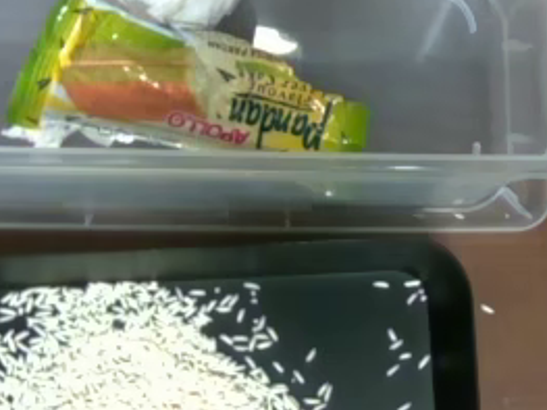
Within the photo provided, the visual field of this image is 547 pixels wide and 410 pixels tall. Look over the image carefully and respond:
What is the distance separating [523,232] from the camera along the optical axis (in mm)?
300

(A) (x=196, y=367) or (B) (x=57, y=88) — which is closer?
(B) (x=57, y=88)

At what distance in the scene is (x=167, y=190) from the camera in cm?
28.0

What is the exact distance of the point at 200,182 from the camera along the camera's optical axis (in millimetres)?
257

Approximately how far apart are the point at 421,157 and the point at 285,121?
0.101 meters

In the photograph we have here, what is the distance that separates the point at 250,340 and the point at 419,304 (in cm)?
7.5

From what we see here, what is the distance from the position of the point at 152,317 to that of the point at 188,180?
8.1 centimetres

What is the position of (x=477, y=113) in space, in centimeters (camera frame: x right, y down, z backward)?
(9.6, -4.3, -31.0)

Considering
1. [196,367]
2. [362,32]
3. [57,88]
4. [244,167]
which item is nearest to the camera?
[244,167]

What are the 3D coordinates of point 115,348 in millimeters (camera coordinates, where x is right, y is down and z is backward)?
(-64, 61, -295)

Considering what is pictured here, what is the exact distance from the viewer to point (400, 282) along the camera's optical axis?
0.297 m

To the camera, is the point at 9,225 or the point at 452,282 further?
the point at 9,225

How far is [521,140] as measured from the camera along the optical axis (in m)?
0.303

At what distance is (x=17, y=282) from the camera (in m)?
0.303

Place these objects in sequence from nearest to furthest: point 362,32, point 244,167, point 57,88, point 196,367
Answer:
point 244,167, point 57,88, point 196,367, point 362,32

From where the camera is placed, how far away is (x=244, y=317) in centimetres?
29.6

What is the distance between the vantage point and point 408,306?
29.5 cm

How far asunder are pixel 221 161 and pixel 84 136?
0.281ft

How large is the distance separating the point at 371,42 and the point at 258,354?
0.498ft

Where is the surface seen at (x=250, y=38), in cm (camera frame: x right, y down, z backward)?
(-0.8, -7.5, -32.0)

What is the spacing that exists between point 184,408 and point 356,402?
0.073m

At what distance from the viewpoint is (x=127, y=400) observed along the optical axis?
290 mm

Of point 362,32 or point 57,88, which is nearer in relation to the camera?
point 57,88
